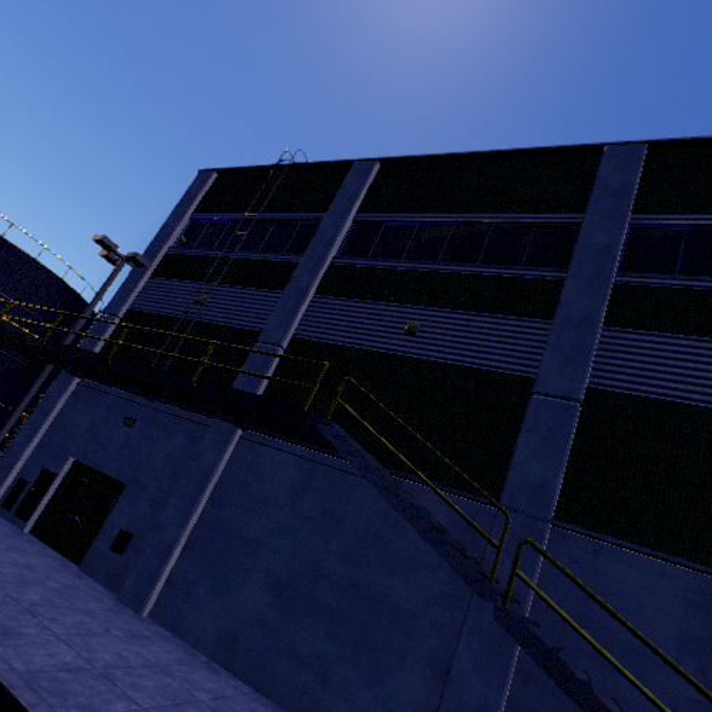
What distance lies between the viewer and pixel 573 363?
935 cm

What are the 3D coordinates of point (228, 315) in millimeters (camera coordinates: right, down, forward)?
(-4080, -1263, 15191)

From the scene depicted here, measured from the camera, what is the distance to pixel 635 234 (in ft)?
35.3

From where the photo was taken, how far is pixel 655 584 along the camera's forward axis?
700 cm

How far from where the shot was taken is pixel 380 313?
1256cm

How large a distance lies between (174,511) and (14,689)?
5849mm

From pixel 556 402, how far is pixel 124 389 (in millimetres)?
12868

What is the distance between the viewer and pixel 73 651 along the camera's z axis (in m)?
7.47

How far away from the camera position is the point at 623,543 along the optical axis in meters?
7.28

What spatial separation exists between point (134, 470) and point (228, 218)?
9963 millimetres

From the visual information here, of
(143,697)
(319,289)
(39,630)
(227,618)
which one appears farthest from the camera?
(319,289)

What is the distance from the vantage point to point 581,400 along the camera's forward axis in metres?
8.92

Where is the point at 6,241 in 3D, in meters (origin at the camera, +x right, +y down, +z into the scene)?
(-21.86, -7.06, 30.65)

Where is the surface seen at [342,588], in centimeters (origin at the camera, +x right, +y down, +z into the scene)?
(-26, 481, 907)

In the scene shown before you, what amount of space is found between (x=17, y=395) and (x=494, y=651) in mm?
36835

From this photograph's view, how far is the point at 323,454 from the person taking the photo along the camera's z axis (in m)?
10.9

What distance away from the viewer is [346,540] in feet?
31.4

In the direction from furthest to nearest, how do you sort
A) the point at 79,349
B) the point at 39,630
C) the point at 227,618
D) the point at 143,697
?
the point at 79,349 > the point at 227,618 > the point at 39,630 > the point at 143,697

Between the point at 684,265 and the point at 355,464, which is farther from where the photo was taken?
the point at 684,265

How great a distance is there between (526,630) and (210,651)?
290 inches

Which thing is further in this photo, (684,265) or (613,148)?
(613,148)

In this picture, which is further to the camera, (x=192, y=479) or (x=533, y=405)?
(x=192, y=479)

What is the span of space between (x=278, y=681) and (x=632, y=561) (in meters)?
7.04
